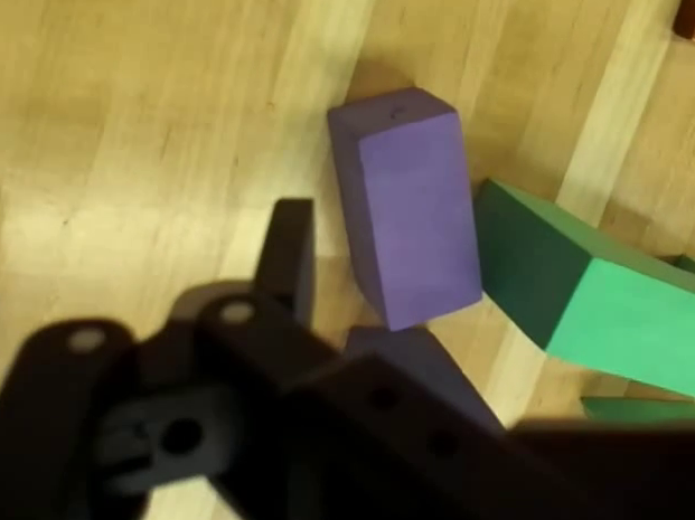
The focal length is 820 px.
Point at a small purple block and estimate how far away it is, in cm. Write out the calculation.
Location: (397, 144)
Edges: (388, 94), (428, 320)
Size in pixels = sqrt((428 - 388)**2 + (320 - 94)**2) = 230 px
Physical size ~ 8.4 cm
Depth = focal length * physical size / size in pixels = 820 * 8.4 / 230 = 29.9 cm
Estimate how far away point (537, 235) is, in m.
0.296
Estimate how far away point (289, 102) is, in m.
0.296
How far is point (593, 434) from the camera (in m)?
0.095
